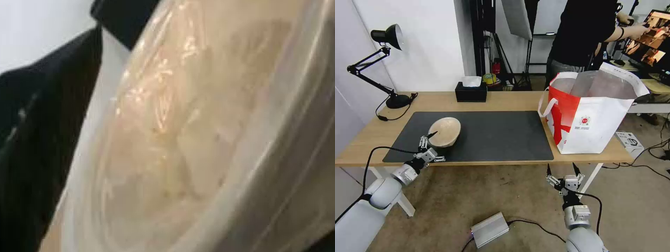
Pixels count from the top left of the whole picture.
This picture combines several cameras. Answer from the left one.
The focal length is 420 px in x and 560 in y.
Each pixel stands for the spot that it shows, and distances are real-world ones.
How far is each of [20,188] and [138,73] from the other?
156mm

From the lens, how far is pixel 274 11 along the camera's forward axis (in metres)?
0.175

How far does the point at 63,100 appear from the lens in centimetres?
11.4

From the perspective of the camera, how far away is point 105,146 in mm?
221

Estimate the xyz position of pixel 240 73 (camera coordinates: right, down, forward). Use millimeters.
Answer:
(34, -18, 190)

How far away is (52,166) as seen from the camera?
11.0 centimetres

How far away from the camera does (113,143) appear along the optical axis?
22.2cm

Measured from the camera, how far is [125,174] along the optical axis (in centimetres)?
20.5

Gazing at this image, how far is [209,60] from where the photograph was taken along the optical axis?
0.712 ft

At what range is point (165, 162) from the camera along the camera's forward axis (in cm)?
20.6

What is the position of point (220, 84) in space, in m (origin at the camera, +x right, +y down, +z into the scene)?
(0.026, -0.015, 0.203)

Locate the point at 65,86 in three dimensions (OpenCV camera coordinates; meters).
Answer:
(-0.026, -0.008, 0.115)

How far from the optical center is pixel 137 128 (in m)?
0.227

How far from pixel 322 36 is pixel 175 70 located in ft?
0.525

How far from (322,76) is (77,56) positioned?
7.1 cm

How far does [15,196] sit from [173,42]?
0.158m
